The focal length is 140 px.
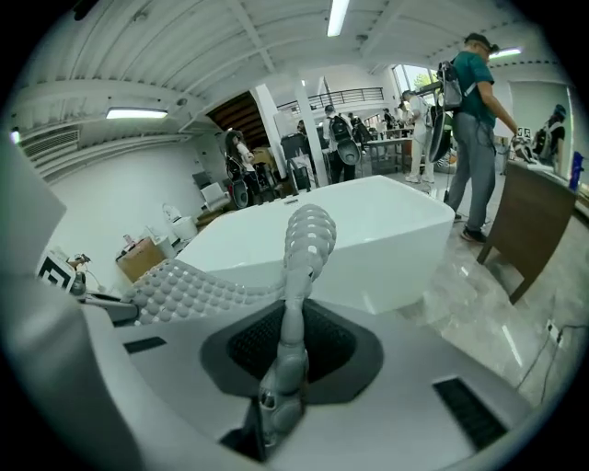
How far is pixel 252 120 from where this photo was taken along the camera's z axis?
10.514ft

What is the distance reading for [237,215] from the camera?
42.43 inches

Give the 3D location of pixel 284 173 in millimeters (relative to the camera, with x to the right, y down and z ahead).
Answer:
(-264, -1507, 3295)

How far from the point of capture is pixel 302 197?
39.21 inches

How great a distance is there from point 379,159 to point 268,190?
2.60 metres

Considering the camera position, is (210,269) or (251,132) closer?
(210,269)

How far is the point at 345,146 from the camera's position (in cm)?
186.4

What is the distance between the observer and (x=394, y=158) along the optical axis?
8.580 ft

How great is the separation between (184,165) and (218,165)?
4.277 feet

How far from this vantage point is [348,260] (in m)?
0.44

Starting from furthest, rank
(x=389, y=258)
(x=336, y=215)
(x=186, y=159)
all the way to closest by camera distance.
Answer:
(x=186, y=159) > (x=336, y=215) > (x=389, y=258)

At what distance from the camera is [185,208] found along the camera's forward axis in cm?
317.7

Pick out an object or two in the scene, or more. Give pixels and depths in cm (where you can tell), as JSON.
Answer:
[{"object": "mat", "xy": [207, 291]}, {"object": "tub", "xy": [369, 234], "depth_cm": 41.7}]

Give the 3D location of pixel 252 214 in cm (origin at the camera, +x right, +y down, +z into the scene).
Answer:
(-31.4, -14.0, 99.0)

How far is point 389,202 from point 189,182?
4.68 m

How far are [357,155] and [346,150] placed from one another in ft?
0.61

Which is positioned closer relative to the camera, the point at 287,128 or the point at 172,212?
the point at 172,212

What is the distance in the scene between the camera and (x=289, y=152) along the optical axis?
2.92 meters
